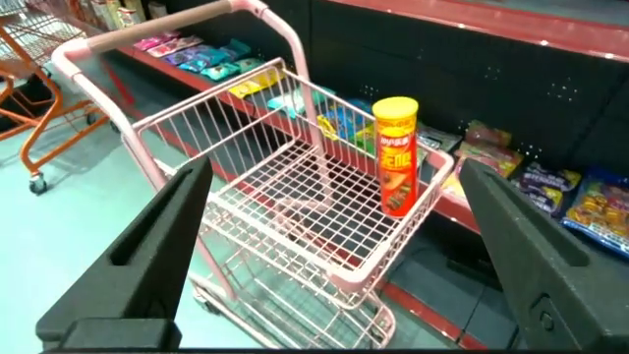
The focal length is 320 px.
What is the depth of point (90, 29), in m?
1.74
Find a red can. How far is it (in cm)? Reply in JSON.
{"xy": [395, 152], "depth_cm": 51.5}
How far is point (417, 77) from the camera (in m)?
0.96
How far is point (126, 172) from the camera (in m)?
1.63
